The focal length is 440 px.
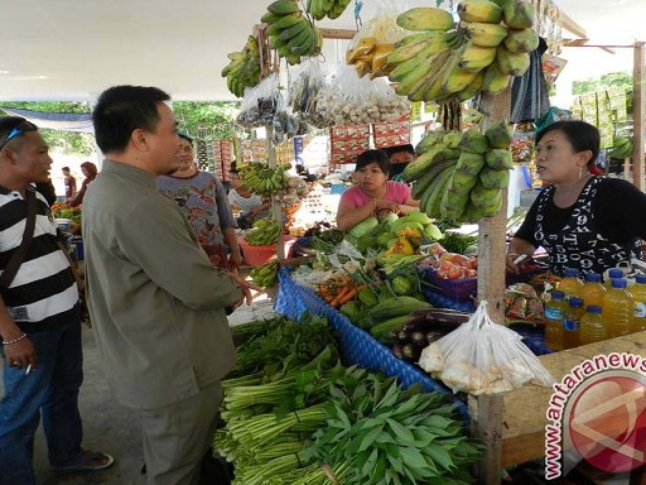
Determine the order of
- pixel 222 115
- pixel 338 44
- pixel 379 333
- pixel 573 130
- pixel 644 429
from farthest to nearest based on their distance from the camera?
pixel 222 115
pixel 338 44
pixel 573 130
pixel 379 333
pixel 644 429

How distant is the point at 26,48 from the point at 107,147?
790cm

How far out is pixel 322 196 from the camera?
9221mm

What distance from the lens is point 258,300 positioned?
6.10 m

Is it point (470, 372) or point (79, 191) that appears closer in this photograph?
point (470, 372)

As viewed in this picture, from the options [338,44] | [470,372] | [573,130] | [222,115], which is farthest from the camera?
[222,115]

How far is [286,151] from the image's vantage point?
8.03 metres

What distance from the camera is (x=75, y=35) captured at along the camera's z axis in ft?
22.3

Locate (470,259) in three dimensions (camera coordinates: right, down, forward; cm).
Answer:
(82, 9, 249)

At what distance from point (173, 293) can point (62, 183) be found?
24.4 meters

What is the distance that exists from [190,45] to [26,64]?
3.82m

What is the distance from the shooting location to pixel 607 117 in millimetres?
4553

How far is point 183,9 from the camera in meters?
5.75

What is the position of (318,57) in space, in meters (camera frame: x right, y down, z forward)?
(-0.03, -1.25, 2.99)

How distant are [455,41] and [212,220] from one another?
2.60 m

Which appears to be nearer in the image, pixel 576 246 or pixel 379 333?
pixel 379 333

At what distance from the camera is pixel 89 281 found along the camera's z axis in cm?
170

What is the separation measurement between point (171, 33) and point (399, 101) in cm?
564

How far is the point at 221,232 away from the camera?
356 centimetres

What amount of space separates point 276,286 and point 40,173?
1836 millimetres

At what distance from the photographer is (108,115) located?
1587 millimetres

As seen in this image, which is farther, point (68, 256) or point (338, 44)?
point (338, 44)

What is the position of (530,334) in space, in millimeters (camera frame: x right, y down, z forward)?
(906, 402, 1960)
